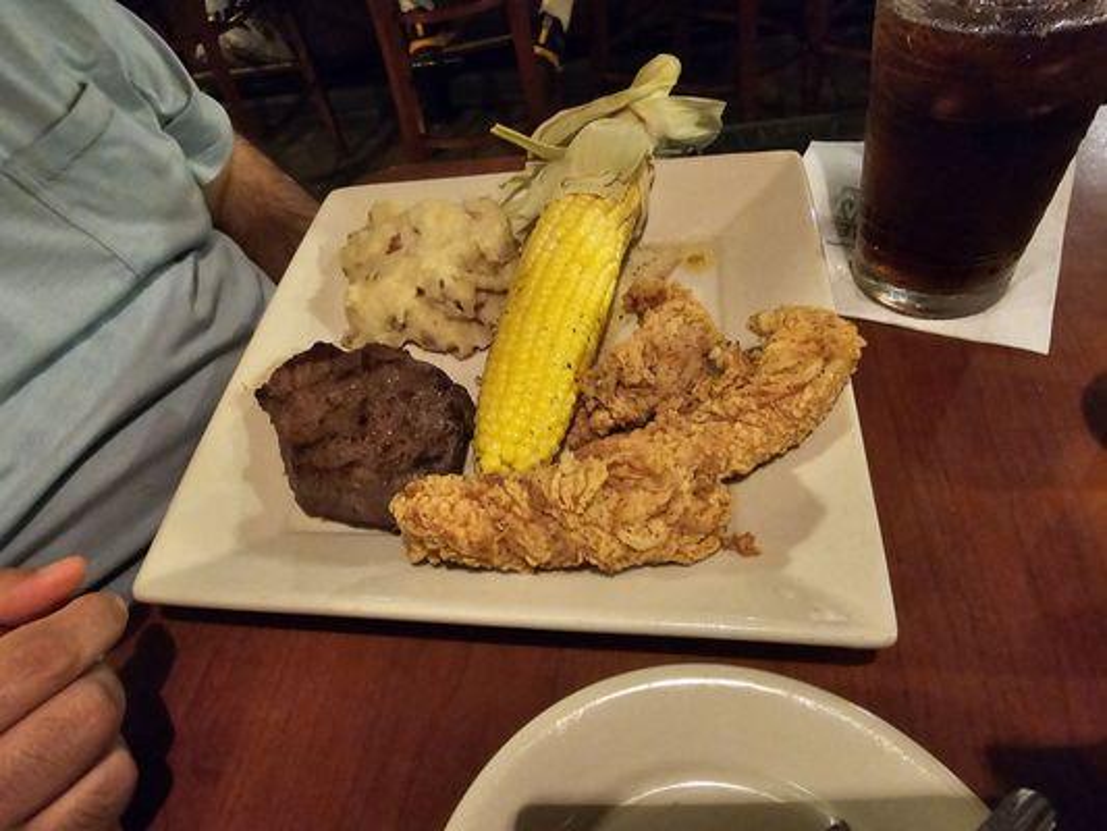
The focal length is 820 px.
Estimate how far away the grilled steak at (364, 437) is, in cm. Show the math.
Edge pixels: (256, 401), (473, 401)
True size ≈ 8.9 cm
Apparent size = 473 − 256 = 217 px
Distance = focal length × true size / apparent size = 820 × 8.9 / 217 = 33.6 cm
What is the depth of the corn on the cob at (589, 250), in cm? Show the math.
Edge pixels: (678, 58), (473, 465)
True size ≈ 22.4 cm
Apparent size = √((678 − 473)² + (465 − 58)²) = 456 px
Distance = focal length × true size / apparent size = 820 × 22.4 / 456 = 40.3 cm
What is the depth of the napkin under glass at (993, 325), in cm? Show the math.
Edge pixels: (806, 180), (1074, 180)
True size ≈ 12.1 cm
Apparent size = 1074 − 806 = 268 px
Distance = focal length × true size / apparent size = 820 × 12.1 / 268 = 37.0 cm
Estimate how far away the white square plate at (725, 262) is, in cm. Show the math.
Edge pixels: (133, 585), (898, 633)
True size ≈ 27.9 cm
Apparent size = √((898 − 133)² + (633 − 585)²) = 767 px
Distance = focal length × true size / apparent size = 820 × 27.9 / 767 = 29.8 cm
